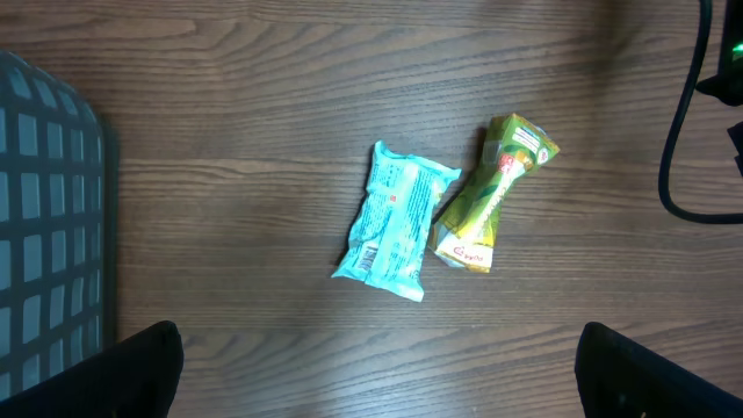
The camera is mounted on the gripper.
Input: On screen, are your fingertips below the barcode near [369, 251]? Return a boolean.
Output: true
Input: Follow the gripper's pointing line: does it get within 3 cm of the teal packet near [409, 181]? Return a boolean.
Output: false
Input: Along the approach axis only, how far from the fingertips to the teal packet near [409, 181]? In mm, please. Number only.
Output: 233
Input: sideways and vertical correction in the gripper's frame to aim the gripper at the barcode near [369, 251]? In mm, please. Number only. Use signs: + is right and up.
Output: (-2, -105)
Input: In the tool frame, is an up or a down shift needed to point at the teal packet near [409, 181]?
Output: down
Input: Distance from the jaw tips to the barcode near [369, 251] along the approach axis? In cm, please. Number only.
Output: 20.9
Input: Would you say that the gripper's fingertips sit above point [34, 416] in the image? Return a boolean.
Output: true
